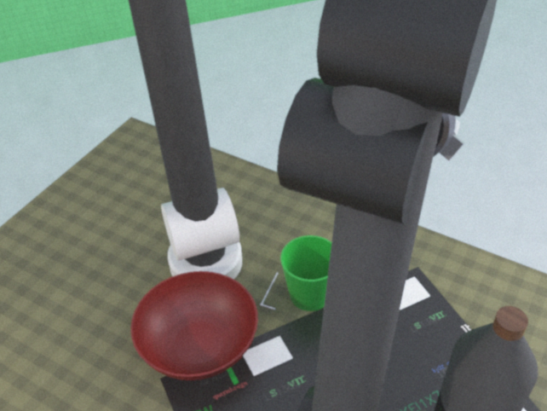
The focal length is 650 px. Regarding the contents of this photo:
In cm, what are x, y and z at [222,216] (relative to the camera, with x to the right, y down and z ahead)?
(-7.6, 1.6, 98.5)

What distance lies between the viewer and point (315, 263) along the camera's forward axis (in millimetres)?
1035

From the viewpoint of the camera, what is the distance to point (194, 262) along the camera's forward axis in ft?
3.403

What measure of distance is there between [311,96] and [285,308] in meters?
0.579

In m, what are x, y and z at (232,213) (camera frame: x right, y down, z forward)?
(-0.062, 0.012, 0.988)

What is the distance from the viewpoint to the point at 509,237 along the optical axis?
2261mm

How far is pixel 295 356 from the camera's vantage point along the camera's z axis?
0.960 m

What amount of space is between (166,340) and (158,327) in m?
0.024

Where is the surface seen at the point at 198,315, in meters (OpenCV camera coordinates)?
(-0.115, 0.169, 1.009)

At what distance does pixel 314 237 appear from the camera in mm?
1004

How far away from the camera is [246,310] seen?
0.975 m

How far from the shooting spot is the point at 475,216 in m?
2.338

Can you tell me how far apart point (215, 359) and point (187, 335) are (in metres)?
0.062

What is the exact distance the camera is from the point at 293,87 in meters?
2.928

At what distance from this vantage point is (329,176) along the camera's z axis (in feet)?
1.617

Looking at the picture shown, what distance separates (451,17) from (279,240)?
2.439ft

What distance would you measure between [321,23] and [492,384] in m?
0.410
